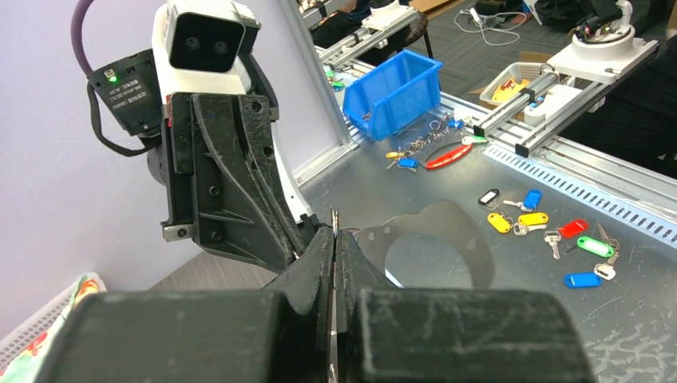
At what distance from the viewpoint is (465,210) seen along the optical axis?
677mm

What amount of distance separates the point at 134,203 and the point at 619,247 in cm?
92.4

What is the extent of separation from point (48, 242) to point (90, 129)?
0.867 feet

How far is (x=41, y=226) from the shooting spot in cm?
69.0

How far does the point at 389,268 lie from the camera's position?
25.57 inches

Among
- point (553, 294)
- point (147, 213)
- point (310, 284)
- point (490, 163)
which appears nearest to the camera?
point (310, 284)

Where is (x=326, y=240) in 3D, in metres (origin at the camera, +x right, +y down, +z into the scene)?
(-0.004, 0.017, 0.125)

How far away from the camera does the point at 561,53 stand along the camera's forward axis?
0.815 meters

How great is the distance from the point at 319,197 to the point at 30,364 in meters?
0.635

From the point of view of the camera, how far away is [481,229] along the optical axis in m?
0.636

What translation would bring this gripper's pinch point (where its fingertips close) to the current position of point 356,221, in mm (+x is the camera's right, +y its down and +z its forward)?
(42, 42, 607)

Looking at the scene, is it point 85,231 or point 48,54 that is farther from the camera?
point 85,231

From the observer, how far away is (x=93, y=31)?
0.596 metres

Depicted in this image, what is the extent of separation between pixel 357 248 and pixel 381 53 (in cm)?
139.9

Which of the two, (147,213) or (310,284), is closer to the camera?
(310,284)

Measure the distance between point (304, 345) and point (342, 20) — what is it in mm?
1669

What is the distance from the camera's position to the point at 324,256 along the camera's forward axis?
0.354 ft

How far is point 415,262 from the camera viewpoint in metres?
0.638

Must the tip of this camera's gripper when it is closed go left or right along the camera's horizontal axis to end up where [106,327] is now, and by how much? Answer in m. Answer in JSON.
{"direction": "left", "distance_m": 0.020}

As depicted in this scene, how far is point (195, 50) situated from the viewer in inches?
8.42

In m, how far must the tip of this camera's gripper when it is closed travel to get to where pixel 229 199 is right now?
0.098

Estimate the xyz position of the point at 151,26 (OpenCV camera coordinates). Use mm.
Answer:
(-346, -309, 632)

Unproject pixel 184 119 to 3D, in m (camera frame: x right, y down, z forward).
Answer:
(-0.095, -0.046, 0.212)

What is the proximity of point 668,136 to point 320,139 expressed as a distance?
815 millimetres

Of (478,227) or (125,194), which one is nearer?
(478,227)

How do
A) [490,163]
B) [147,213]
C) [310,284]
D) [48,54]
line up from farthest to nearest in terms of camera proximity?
1. [147,213]
2. [490,163]
3. [48,54]
4. [310,284]

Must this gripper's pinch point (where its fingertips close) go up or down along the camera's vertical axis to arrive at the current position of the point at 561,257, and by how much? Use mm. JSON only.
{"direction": "down", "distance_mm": 85}
